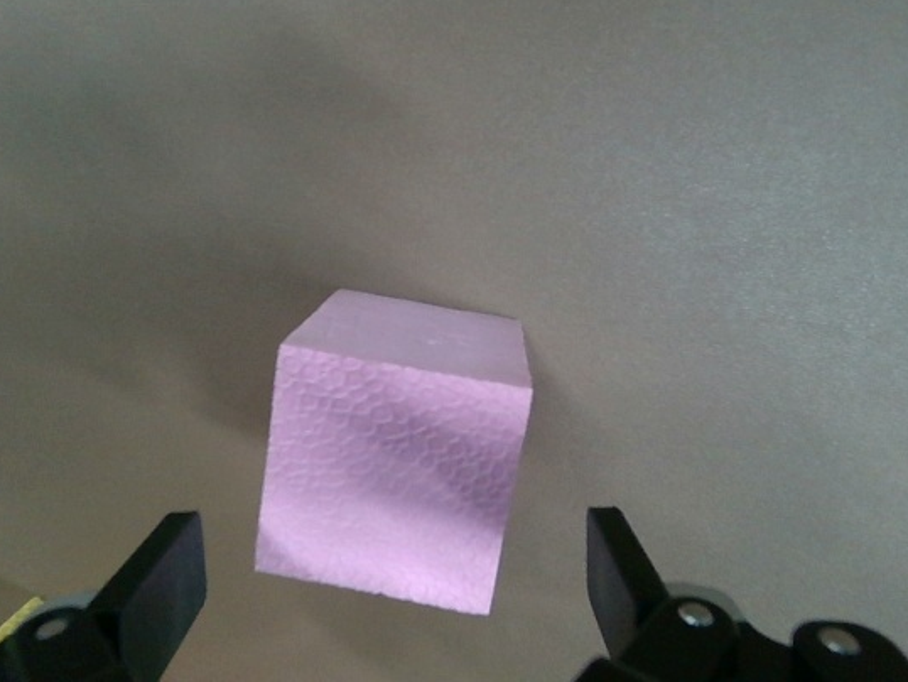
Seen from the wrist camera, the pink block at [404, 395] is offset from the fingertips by 3 mm right.
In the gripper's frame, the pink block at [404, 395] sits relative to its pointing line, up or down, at 34 mm up.
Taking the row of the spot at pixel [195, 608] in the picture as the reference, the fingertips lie above it.
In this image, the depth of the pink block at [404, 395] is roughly 151 mm.
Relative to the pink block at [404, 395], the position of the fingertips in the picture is lower.
